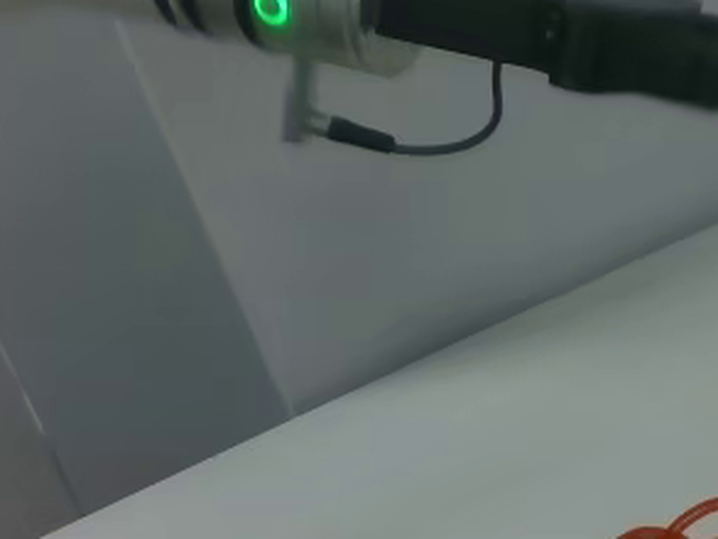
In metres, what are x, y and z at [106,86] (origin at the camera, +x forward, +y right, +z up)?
(1.173, -0.195, 0.142)

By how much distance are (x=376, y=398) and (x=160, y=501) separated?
136 millimetres

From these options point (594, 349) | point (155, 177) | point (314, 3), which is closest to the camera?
point (314, 3)

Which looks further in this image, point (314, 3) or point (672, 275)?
point (672, 275)

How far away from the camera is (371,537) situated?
27.21 inches

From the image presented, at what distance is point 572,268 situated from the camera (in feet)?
3.06

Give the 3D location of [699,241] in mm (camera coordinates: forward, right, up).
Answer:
(926, 215, 18)

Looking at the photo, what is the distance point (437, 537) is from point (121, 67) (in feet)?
2.02

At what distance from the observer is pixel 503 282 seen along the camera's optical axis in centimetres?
92.8

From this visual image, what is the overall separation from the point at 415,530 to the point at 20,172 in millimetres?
613

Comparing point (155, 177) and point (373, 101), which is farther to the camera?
point (155, 177)

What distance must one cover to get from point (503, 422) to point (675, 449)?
0.13 metres

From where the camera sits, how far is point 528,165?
0.91 meters

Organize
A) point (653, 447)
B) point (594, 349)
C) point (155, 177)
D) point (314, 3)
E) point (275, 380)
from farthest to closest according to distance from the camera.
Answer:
point (155, 177)
point (275, 380)
point (594, 349)
point (653, 447)
point (314, 3)

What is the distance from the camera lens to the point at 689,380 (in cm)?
71.7

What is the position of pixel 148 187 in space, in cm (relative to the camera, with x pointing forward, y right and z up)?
(119.3, -16.7, 6.5)

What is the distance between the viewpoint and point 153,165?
1.19 meters

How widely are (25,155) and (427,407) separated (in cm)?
48.8

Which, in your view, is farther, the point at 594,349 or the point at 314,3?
the point at 594,349

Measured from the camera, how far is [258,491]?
31.76 inches

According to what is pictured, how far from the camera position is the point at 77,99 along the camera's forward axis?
117.3cm

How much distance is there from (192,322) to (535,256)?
0.39 meters

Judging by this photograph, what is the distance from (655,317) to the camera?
82.5cm
